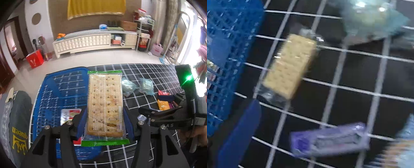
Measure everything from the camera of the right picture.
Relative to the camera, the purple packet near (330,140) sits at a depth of 0.199 m.
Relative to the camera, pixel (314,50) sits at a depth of 0.245 m.
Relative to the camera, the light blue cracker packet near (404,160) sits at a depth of 0.169 m.
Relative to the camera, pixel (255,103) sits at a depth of 0.112 m.
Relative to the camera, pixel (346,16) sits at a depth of 0.225 m.
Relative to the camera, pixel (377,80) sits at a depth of 0.218 m.
